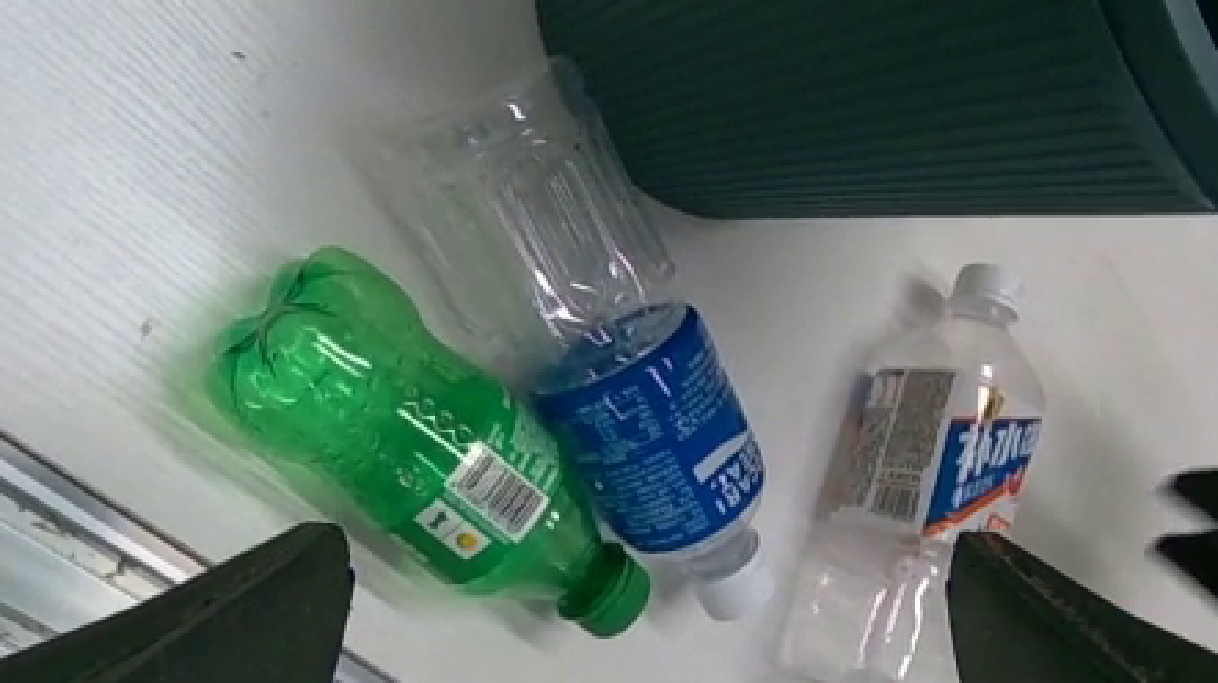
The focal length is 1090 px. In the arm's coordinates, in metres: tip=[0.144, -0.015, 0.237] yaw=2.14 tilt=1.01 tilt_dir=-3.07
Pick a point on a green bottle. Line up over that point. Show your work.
Green bottle: at (337, 378)
Going straight down, the gripper lands at: (214, 454)
Offset right in the image ≈ 0.020 m
Offset up in the image ≈ 0.023 m
Image right, in the arm's axes = (cos(yaw), sin(yaw)) = (cos(2.14), sin(2.14)) = (-0.539, 0.842)
Image up, in the arm's axes = (-sin(yaw), cos(yaw)) = (-0.842, -0.539)
Move = offset right × image right + offset up × image up = 0.020 × (-0.539, 0.842) + 0.023 × (-0.842, -0.539) = (-0.030, 0.004) m
Target = tip + move = (0.144, -0.015) + (-0.030, 0.004) = (0.114, -0.011) m
Length of the move = √((-0.030)² + 0.004²) = 0.030 m
Lined up before moving (within 0.02 m)? 0.030 ≥ 0.02, so no
